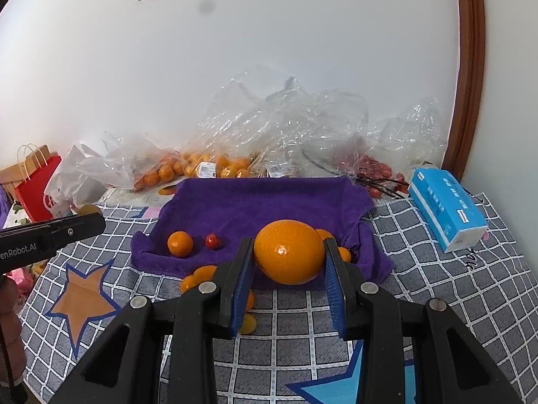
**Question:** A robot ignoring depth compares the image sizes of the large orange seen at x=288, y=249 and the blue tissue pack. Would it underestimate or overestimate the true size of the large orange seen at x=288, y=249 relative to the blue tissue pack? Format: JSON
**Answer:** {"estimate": "overestimate"}

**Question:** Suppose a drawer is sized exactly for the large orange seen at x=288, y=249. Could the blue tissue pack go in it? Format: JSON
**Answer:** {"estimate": "no"}

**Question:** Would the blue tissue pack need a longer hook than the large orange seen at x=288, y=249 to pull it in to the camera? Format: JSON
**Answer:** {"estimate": "yes"}

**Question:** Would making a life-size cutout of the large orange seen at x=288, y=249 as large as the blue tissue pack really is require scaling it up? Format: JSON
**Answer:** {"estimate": "yes"}

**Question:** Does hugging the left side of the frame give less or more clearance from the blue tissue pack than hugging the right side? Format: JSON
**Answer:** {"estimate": "more"}

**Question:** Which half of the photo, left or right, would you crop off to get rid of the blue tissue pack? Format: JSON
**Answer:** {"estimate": "right"}

